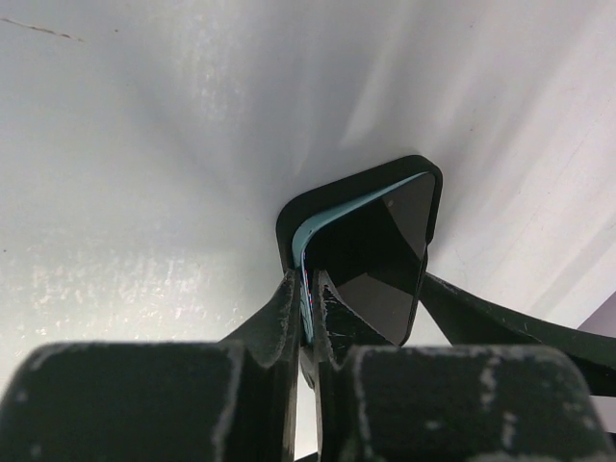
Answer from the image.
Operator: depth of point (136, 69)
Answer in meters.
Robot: I'd say 0.092 m.
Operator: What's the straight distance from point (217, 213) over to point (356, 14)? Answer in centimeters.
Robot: That's roughly 7.6 cm.
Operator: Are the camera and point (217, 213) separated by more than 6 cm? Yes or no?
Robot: yes
